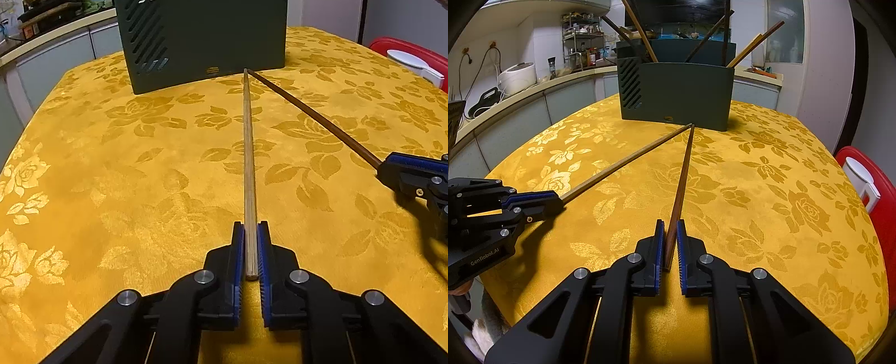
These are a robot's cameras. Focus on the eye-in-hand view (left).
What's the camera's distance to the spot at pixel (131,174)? 17.6 cm
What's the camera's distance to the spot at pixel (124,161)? 18.8 cm
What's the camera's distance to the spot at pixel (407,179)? 12.2 cm
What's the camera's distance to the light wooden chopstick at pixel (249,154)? 17.8 cm
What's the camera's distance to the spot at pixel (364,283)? 10.4 cm
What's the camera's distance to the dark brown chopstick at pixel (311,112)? 21.7 cm
